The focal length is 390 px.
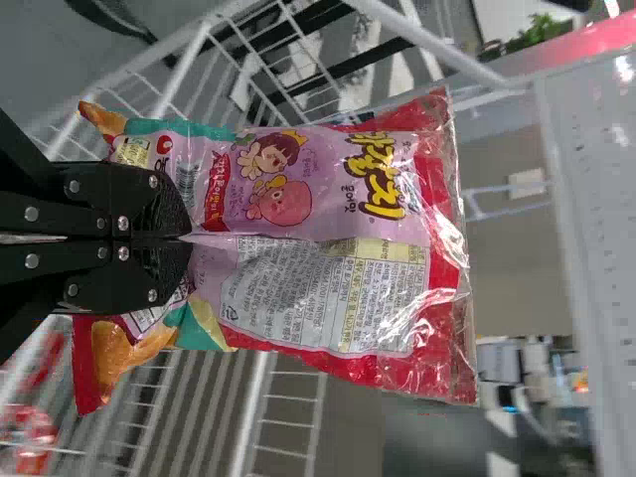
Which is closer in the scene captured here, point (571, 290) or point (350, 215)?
point (350, 215)

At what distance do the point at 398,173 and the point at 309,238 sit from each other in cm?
5.2

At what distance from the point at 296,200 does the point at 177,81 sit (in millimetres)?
346

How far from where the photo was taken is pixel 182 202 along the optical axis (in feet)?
0.566

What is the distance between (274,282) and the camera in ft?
0.556

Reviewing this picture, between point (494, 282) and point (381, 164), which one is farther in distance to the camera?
point (494, 282)

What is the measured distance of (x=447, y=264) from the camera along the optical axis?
177 mm

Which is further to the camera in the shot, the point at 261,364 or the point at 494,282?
the point at 494,282

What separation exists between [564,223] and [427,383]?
0.952ft

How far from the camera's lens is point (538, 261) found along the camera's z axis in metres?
1.389

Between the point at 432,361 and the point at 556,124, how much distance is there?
39.0 cm

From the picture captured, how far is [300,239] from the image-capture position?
171 mm

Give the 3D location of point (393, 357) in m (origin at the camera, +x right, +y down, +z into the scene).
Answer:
(0.031, 0.054, 0.172)

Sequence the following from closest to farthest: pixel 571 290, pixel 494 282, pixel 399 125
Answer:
pixel 399 125 < pixel 571 290 < pixel 494 282

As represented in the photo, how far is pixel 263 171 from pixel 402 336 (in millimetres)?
99

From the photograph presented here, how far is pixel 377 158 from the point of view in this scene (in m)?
0.181

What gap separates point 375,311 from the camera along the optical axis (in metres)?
0.167

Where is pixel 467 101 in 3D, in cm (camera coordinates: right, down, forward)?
(20.0, -18.5, 53.7)

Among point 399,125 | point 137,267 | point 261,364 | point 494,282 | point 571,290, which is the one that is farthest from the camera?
point 494,282

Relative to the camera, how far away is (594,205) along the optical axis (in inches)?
14.70

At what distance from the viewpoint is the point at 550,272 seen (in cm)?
140.6

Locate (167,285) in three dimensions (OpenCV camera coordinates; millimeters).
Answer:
(-63, 20, 158)
